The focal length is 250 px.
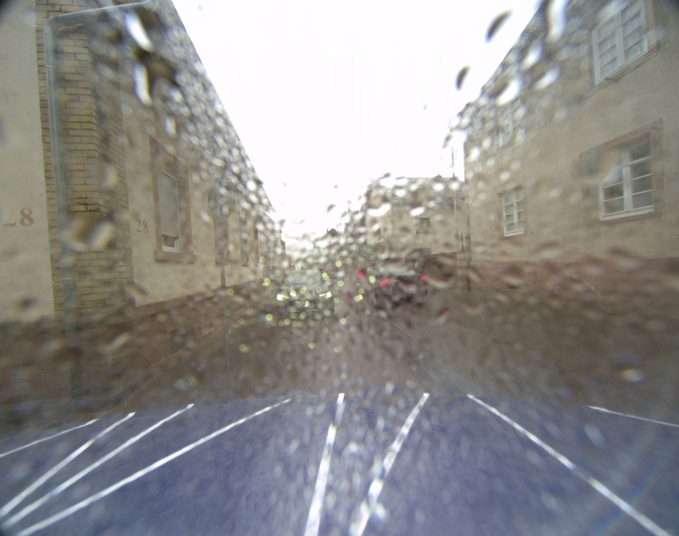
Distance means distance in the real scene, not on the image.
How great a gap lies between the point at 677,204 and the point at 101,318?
29.1 feet

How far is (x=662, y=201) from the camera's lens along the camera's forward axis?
174 inches

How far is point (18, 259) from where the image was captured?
2.84 meters

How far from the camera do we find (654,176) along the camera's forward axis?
4499 mm

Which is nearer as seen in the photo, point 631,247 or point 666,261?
point 666,261

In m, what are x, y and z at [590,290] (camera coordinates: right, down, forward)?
(5.74, 0.52, 5.68)

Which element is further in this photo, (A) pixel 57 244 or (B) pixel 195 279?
(B) pixel 195 279

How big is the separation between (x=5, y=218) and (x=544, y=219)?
33.0 feet

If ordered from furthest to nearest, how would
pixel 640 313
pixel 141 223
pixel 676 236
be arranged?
pixel 640 313, pixel 676 236, pixel 141 223

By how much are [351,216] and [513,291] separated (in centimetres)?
2158

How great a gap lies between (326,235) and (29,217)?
73.5 metres

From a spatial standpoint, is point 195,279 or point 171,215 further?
point 195,279

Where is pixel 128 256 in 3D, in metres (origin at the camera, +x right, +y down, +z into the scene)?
(-2.97, -0.17, 3.58)

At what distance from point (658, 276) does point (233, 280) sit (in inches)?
403

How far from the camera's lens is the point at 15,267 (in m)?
2.83

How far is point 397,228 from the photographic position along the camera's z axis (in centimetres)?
2062

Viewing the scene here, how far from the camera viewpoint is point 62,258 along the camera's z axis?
2855 mm

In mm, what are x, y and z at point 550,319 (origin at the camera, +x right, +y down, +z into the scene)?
(5043, 1233, 5927)

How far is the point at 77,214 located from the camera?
2.87 meters

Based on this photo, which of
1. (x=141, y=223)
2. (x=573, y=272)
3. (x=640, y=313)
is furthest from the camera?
(x=573, y=272)

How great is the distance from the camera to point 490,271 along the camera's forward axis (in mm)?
8907

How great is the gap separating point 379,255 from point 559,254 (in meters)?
17.1

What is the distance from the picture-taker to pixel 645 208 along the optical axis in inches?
204
